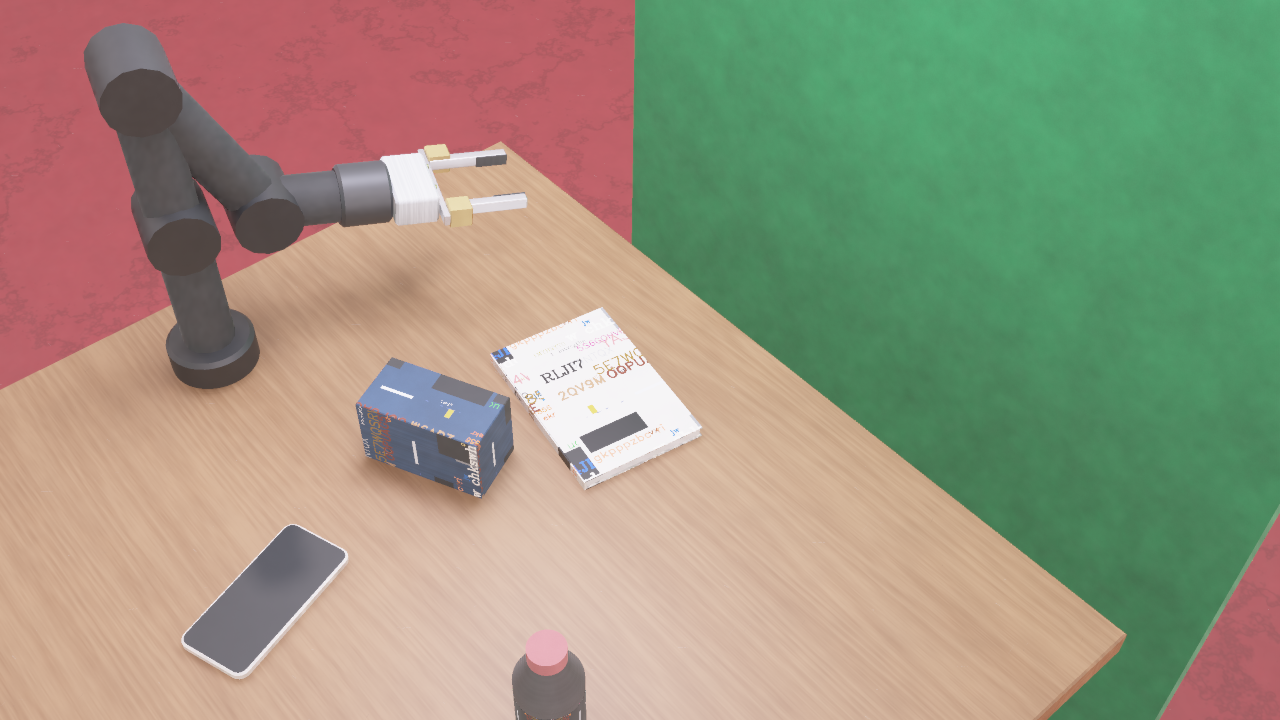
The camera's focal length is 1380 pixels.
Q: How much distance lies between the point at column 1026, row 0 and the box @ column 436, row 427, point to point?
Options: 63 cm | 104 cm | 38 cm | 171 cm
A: 63 cm
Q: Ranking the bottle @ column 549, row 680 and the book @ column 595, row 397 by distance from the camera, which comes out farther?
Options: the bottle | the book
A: the book
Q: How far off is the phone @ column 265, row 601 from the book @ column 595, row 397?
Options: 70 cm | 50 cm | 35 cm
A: 35 cm
